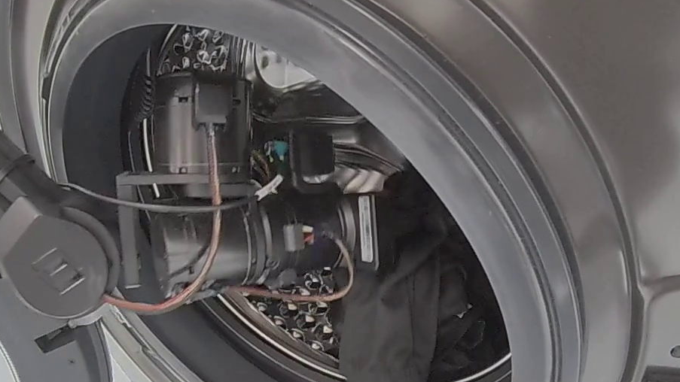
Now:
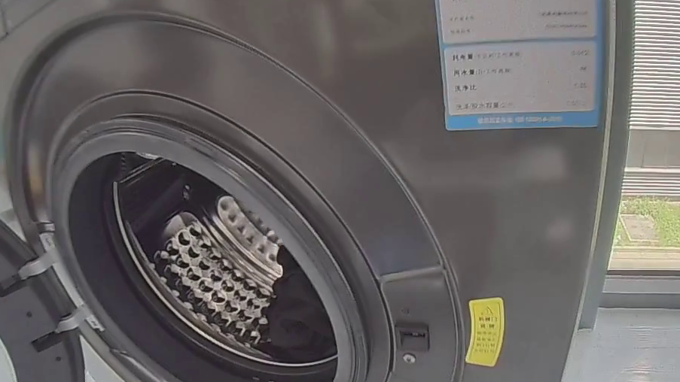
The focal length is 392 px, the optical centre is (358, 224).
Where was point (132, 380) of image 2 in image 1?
out of view
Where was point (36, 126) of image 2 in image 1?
[19, 32]
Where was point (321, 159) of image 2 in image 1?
out of view
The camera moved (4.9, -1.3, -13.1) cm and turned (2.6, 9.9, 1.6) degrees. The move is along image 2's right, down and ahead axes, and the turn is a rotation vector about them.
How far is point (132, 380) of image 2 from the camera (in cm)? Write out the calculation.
Same point in image 1: out of view, so can't triangulate
Estimated depth ≈ 43.8 cm
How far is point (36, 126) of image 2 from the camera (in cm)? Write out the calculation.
Same point in image 1: (19, 32)
Lens distortion: too large to triangulate
Estimated depth ≈ 26.2 cm
